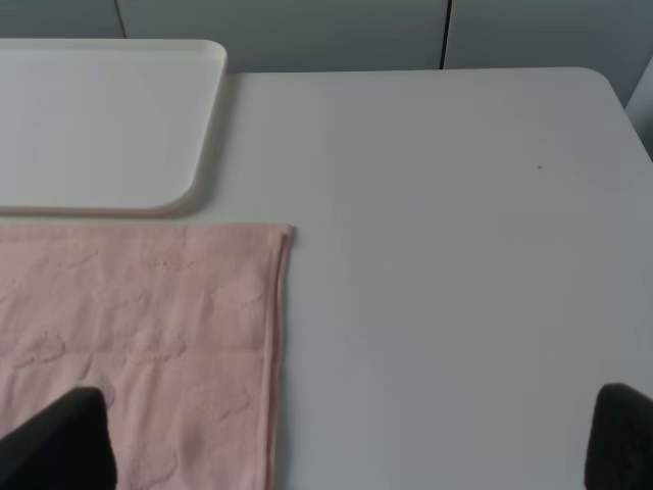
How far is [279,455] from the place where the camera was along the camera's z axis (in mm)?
369

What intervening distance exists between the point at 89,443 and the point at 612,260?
43.9 cm

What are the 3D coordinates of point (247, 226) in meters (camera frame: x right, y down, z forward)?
(-0.065, -0.017, 0.496)

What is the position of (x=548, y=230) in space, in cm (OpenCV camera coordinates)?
(17.3, -1.3, 49.4)

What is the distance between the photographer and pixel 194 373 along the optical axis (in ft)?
1.31

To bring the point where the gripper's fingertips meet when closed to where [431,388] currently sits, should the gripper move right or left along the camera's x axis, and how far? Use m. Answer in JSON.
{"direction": "right", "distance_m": 0.063}

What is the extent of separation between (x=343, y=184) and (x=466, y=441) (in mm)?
244

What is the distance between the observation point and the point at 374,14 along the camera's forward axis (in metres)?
0.71

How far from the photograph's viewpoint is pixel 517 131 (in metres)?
0.58

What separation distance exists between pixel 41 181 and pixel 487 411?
0.42m

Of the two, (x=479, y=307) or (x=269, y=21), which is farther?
(x=269, y=21)

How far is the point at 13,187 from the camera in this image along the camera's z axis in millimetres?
542

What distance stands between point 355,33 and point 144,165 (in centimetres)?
30.9

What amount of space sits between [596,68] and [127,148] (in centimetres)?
54.2

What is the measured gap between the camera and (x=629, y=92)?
76.4cm

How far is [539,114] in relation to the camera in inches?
23.53

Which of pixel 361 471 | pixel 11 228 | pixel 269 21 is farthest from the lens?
pixel 269 21

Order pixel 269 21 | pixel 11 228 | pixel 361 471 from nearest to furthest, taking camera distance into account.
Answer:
pixel 361 471
pixel 11 228
pixel 269 21

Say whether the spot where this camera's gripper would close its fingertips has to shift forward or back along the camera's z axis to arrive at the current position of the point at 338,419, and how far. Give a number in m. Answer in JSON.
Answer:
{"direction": "forward", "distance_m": 0.264}

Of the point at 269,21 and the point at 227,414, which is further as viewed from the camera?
the point at 269,21

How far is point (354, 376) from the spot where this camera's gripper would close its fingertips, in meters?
0.29

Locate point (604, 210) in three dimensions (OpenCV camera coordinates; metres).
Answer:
(0.223, -0.029, 0.508)

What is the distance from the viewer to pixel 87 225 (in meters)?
0.51

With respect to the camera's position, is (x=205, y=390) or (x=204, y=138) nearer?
(x=205, y=390)

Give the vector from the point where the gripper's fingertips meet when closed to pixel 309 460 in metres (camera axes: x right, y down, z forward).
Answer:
(-0.014, 0.095, 0.246)

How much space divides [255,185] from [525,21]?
1.263 feet

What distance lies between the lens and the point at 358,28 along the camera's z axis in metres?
0.72
